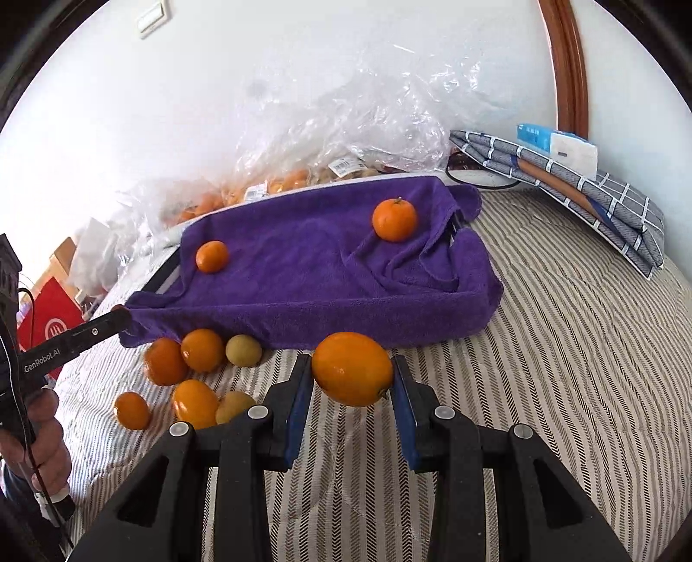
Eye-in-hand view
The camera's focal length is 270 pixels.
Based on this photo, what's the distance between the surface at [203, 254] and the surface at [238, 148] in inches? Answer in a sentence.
They're about 11.4 inches apart.
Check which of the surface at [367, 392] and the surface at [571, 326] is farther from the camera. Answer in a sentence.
The surface at [571, 326] is the farther one.
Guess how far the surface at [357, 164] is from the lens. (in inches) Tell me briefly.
Looks like 14.9 inches.
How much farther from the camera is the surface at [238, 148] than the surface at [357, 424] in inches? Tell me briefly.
Looks like 11.7 inches.
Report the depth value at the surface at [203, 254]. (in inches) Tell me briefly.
Around 10.5 inches.
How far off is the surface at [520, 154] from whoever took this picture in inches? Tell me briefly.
9.3 inches or so.
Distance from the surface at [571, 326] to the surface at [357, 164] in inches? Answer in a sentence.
I'd say 14.0 inches.
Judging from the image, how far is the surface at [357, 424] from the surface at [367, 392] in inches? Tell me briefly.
1.9 inches
